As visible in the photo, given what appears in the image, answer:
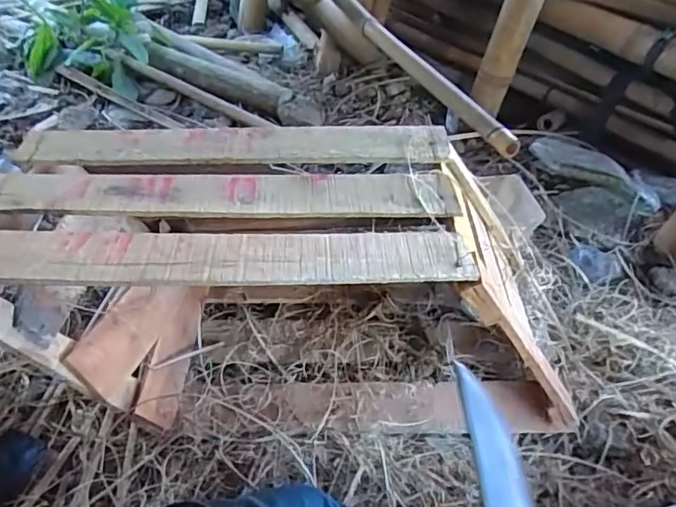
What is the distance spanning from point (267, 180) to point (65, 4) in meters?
1.398

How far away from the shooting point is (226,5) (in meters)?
2.112

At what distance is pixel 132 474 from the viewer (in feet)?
2.340

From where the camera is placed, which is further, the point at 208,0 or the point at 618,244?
the point at 208,0

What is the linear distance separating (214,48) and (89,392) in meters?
1.235

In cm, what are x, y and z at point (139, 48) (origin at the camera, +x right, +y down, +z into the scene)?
(-56.5, -58.4, 151.5)

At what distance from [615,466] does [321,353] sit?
0.466 metres

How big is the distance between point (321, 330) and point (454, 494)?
1.002 feet

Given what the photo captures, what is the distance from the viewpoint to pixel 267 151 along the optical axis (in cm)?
73.9

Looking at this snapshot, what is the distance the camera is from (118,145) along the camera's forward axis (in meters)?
0.747

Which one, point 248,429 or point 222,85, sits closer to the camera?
point 248,429

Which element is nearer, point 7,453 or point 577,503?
point 7,453

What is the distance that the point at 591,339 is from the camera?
93.7 centimetres

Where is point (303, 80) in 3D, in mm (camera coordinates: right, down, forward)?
(-100, -505, 1576)

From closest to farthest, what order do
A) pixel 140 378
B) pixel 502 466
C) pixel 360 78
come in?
1. pixel 502 466
2. pixel 140 378
3. pixel 360 78

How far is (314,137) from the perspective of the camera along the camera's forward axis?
778 mm

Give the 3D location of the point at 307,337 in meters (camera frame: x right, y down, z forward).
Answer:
(-0.049, 0.135, 0.868)

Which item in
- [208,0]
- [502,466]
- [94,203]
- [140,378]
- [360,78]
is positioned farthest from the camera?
[208,0]

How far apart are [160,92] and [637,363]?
4.404 ft

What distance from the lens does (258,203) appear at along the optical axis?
0.678 m

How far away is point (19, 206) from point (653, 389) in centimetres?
93.4

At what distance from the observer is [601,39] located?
1.345m

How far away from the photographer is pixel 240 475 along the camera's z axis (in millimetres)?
718
